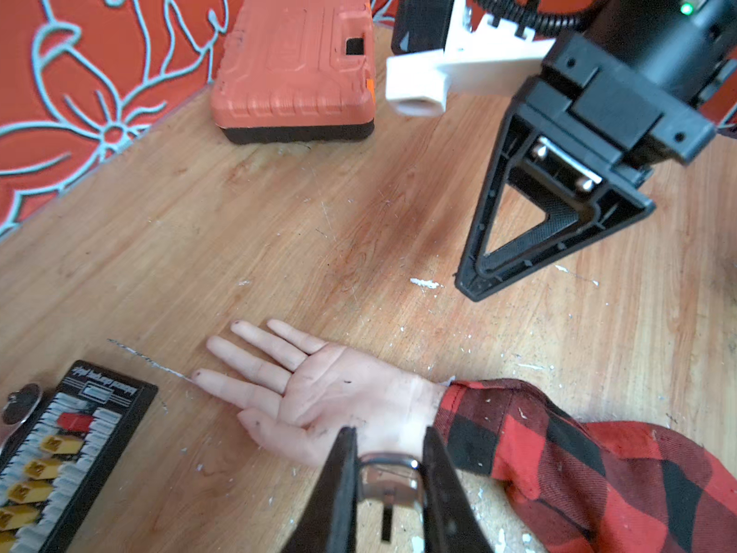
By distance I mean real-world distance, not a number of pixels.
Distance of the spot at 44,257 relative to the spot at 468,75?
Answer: 17.3 in
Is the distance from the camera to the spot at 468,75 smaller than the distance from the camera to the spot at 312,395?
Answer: yes
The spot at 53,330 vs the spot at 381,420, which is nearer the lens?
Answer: the spot at 381,420
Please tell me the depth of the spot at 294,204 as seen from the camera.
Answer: 14.1 in
